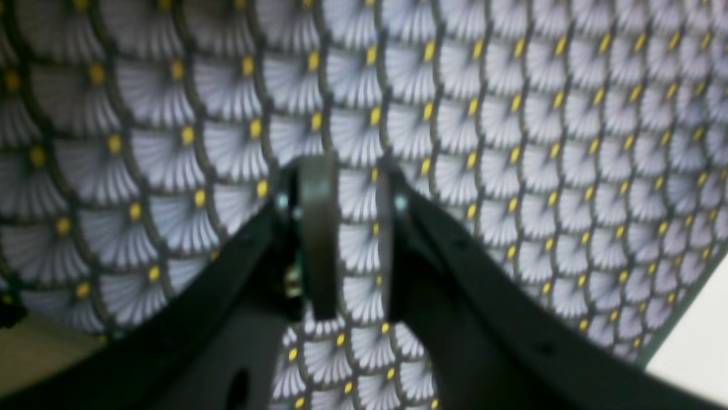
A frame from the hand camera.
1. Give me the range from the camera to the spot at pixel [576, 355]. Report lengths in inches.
Approx. 2.2in
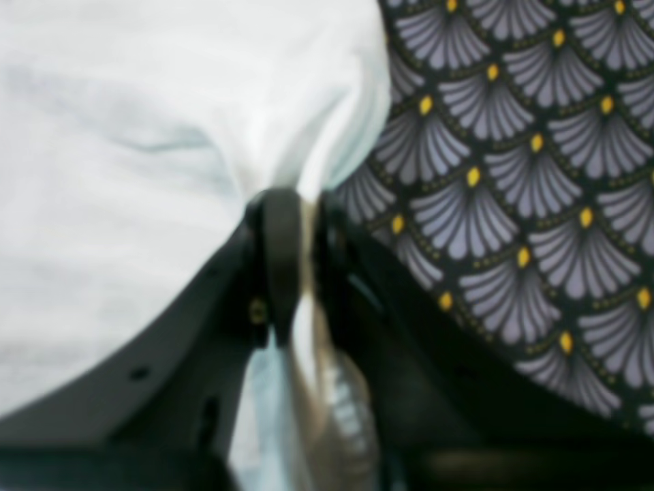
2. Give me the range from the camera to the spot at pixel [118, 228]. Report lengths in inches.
Approx. 4.4in
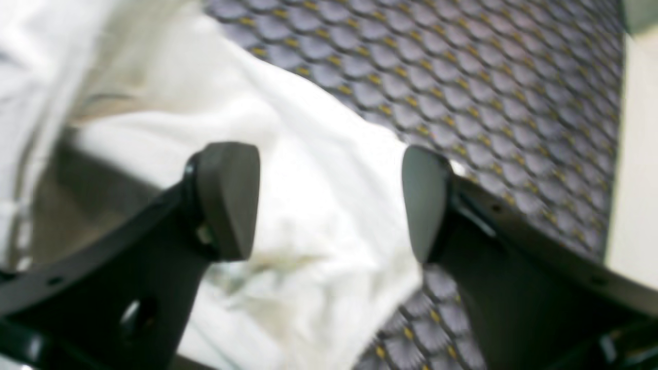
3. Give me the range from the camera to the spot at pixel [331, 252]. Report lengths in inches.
Approx. 8.1in
